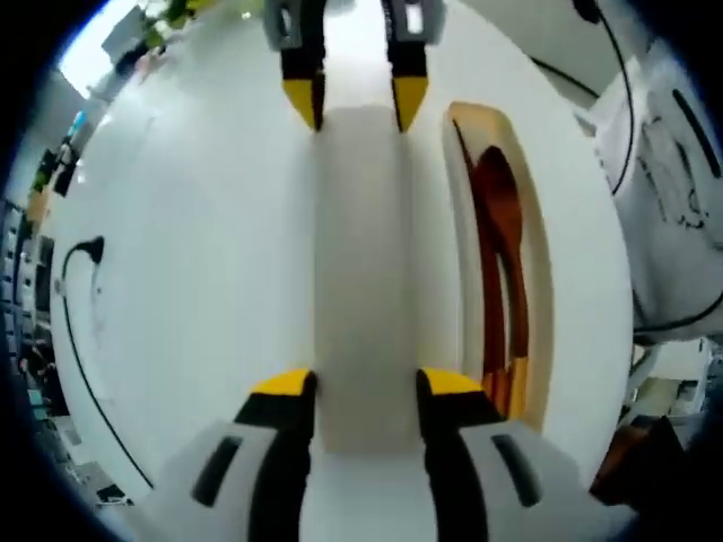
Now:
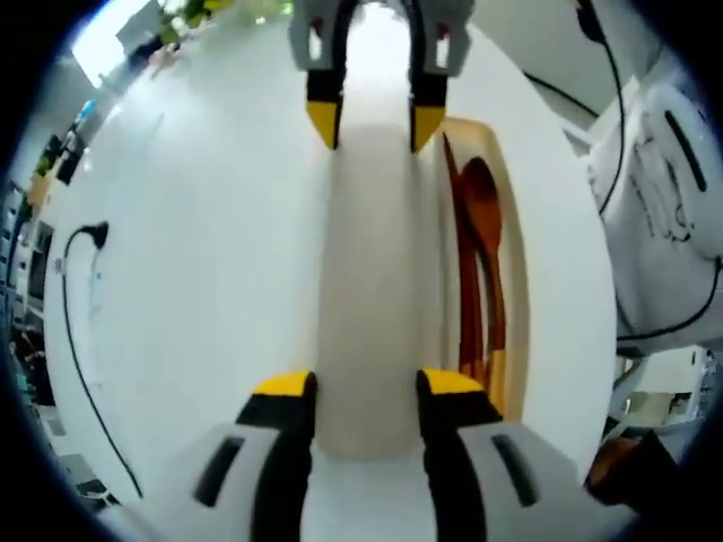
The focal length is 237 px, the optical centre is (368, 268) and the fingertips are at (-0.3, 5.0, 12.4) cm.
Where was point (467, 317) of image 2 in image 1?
[489, 323]
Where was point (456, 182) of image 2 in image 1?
[473, 175]
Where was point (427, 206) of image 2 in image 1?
[435, 197]
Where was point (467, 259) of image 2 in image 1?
[488, 260]
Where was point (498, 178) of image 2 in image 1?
[516, 169]
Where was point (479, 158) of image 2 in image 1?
[495, 147]
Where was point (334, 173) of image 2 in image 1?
[320, 156]
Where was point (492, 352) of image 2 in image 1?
[514, 358]
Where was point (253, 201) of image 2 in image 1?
[242, 202]
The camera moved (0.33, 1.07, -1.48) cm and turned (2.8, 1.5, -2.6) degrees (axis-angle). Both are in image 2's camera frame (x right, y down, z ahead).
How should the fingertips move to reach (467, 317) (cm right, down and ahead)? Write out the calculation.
In image 1: (489, 323)
Lens distortion: too large to triangulate
Depth ≈ 13.2 cm
Right of the camera ≈ 6.0 cm
Down from the camera ≈ 3.0 cm
From the fingertips = (right, down, depth) - fingertips = (6.0, 3.0, 13.2) - (-0.3, 5.0, 12.4) = (6.3, -2.0, 0.8) cm
Between the fingers? no
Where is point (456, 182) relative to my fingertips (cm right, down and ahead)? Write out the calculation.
In image 1: (473, 175)
Lens distortion: too large to triangulate
Depth ≈ 15.3 cm
Right of the camera ≈ 6.4 cm
Down from the camera ≈ -6.2 cm
From the fingertips = (right, down, depth) - fingertips = (6.4, -6.2, 15.3) - (-0.3, 5.0, 12.4) = (6.7, -11.2, 2.9) cm
Between the fingers? no
